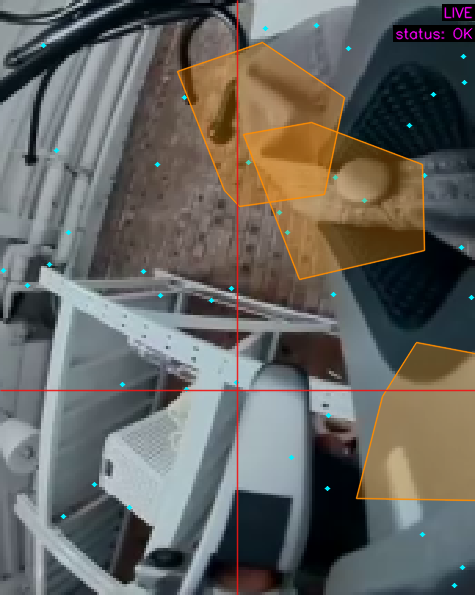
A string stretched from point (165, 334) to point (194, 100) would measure 43.3 cm.
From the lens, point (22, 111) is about 95.9 cm away.
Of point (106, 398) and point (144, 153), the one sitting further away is point (144, 153).
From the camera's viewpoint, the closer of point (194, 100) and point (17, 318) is point (194, 100).
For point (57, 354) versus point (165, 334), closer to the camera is point (165, 334).
